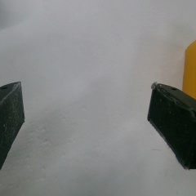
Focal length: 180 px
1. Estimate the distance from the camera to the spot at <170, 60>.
203mm
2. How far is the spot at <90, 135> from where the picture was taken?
138mm
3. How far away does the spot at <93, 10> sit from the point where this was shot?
201mm
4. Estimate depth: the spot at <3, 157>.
76mm
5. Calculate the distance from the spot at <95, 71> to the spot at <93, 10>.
82mm
